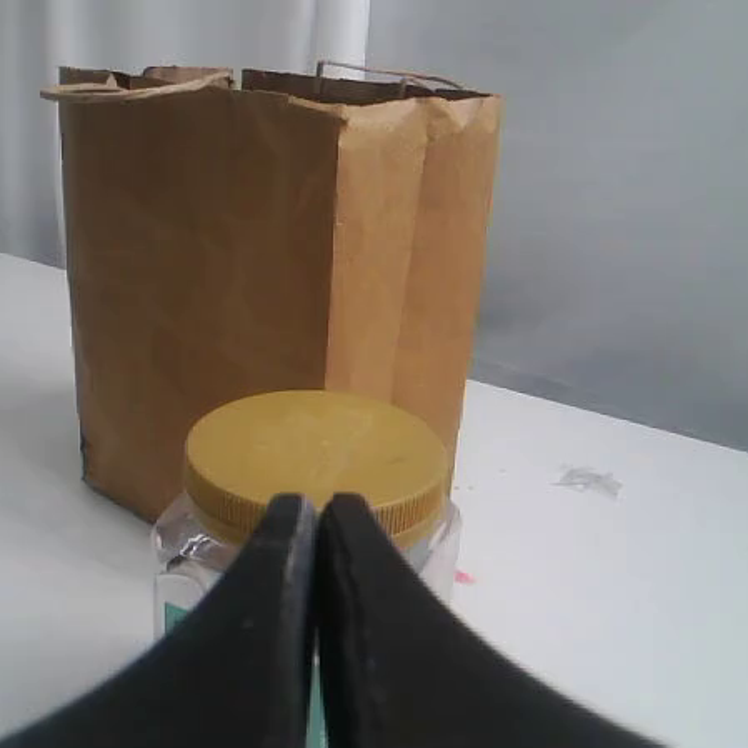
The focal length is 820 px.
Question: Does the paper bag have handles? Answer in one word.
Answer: Yes

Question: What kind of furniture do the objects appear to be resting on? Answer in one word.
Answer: Table

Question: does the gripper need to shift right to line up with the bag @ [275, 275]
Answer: No

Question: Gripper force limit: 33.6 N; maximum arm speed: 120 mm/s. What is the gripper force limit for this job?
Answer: The gripper force limit is 33.6 N.

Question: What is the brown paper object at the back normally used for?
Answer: It is normally used for carrying shopping or other items.

